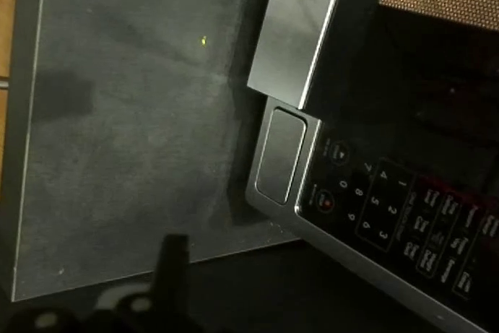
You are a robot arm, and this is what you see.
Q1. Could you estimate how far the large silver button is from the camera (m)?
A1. 0.392

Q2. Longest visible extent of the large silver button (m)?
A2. 0.066

